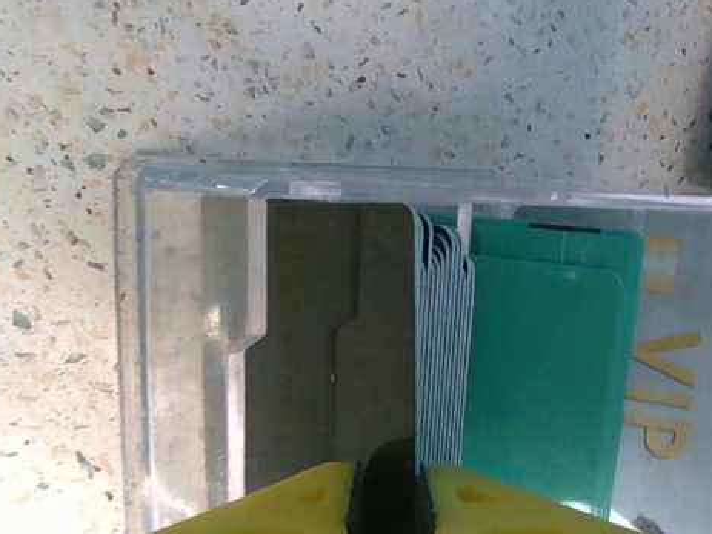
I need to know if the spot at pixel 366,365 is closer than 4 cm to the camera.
No
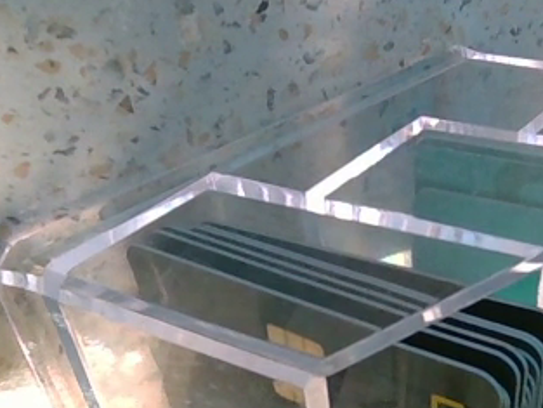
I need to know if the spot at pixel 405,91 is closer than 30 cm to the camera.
Yes
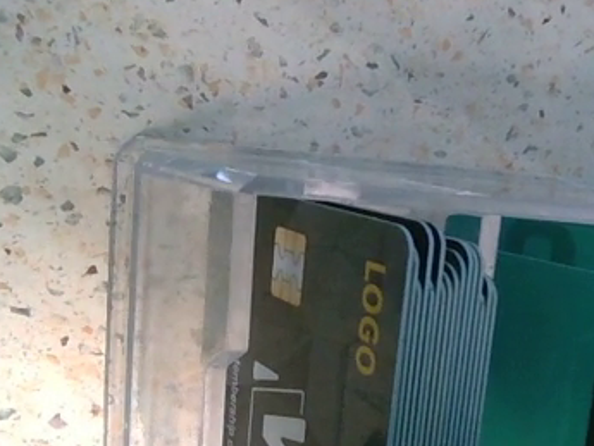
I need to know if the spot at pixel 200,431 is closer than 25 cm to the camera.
Yes
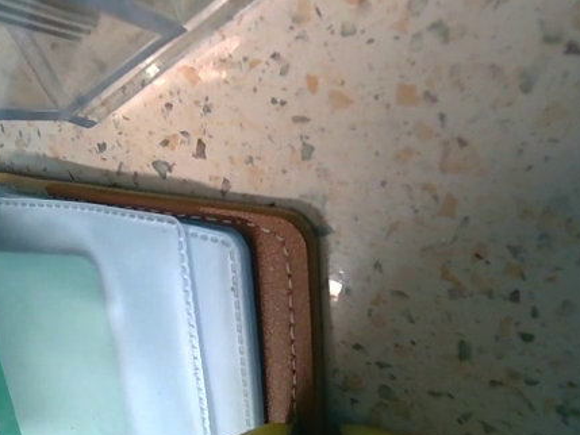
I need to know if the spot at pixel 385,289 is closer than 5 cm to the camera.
No
